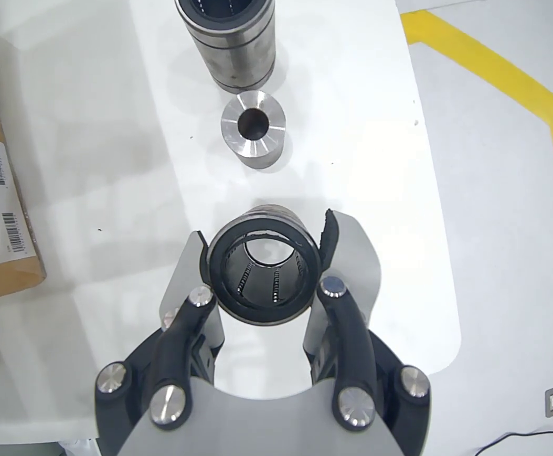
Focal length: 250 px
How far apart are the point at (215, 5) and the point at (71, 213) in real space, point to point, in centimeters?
roughly 19.2 centimeters
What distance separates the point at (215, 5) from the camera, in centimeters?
roughly 14.9 centimeters
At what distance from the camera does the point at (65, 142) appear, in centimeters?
roughly 19.7 centimeters
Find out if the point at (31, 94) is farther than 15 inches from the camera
nope
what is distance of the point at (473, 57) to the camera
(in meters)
roughly 0.725 meters
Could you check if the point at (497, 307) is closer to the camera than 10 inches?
nope
